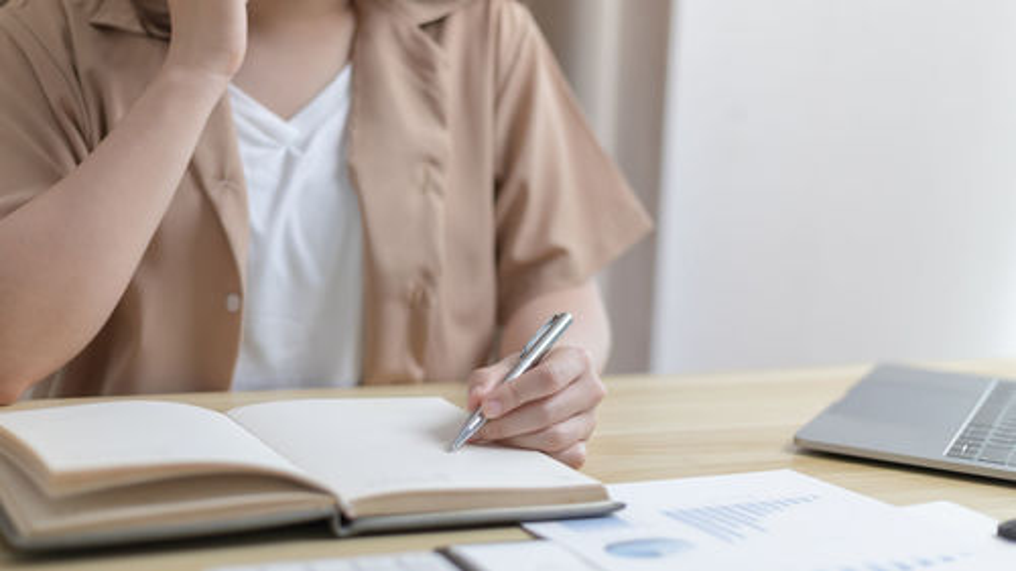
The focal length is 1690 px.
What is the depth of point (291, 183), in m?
1.56
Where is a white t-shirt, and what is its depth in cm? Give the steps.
Position in the image: (299, 244)
Edge pixels: (299, 114), (303, 387)
Apparent span = √((303 − 299)² + (387 − 114)²) = 273 px
Physical span ≈ 25.4 cm
Depth = focal length × physical span ÷ apparent span = 1690 × 25.4 ÷ 273 = 157.2 cm
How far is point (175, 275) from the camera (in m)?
1.50
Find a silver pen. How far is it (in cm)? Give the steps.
Position in the image: (519, 370)
Edge pixels: (450, 450), (567, 313)
Apparent span = √((567 − 450)² + (450 − 313)²) = 180 px
Physical span ≈ 13.0 cm
Depth = focal length × physical span ÷ apparent span = 1690 × 13.0 ÷ 180 = 122.1 cm
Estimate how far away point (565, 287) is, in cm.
165.6
